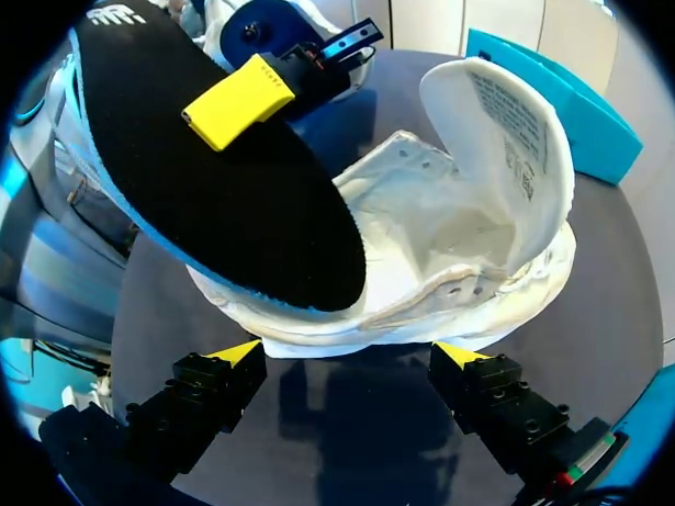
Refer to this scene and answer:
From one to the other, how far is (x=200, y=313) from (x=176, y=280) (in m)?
0.063

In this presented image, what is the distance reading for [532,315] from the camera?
11.9 centimetres

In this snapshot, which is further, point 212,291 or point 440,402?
point 440,402

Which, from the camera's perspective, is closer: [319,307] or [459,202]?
[319,307]

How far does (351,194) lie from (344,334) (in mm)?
76

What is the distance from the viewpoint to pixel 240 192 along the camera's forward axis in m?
0.067

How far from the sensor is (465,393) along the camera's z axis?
0.067 m

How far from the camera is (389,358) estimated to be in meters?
0.160

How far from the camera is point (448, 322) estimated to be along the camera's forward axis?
10.3 centimetres

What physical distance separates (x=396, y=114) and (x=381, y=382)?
0.349 metres

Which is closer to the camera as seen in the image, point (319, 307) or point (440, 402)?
point (319, 307)

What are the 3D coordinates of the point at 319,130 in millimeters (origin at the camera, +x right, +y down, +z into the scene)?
(-27, -179, 303)

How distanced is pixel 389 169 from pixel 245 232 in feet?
0.271

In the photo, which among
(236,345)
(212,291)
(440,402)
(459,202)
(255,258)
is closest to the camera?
(255,258)

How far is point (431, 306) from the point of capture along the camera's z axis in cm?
7.7

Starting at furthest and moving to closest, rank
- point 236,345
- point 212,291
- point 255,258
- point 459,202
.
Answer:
point 236,345 > point 459,202 > point 212,291 > point 255,258

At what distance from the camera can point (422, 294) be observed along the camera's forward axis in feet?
0.236

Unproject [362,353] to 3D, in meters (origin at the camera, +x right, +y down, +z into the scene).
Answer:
(0.019, 0.077, 0.165)

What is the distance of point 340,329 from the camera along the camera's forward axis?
91mm

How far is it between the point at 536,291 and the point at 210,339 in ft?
0.891

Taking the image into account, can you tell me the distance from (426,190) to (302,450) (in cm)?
20.8

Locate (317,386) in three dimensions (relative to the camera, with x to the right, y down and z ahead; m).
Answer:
(-0.016, 0.103, 0.157)

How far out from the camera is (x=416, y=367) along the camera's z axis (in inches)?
6.02
